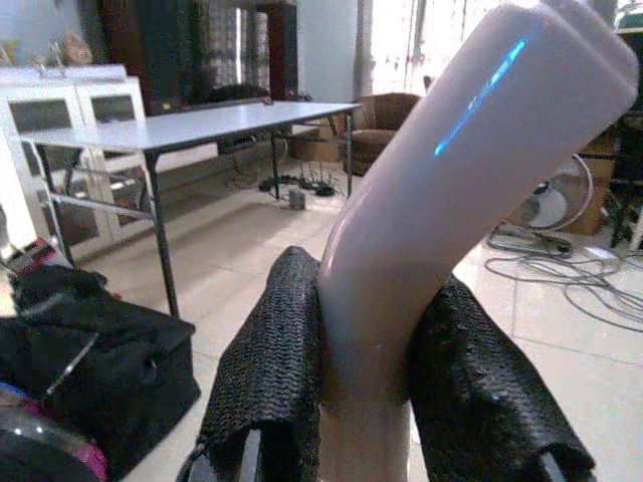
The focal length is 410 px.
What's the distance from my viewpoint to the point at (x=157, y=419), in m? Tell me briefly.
The estimated depth of the point at (x=157, y=419) from the camera is 0.957 m.
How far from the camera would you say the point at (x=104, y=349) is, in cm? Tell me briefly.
Along the camera's viewing axis, the point at (x=104, y=349) is 87.6 cm out.
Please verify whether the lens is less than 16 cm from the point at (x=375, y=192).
yes
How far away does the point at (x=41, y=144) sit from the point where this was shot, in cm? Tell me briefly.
The point at (x=41, y=144) sits 138.2 cm from the camera.
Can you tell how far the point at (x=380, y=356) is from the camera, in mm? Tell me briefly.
Looking through the camera, the point at (x=380, y=356) is about 73 mm away.
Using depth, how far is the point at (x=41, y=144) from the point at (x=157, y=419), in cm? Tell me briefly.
The point at (x=157, y=419) lies at a distance from the point at (x=41, y=144) of about 103.3 cm.
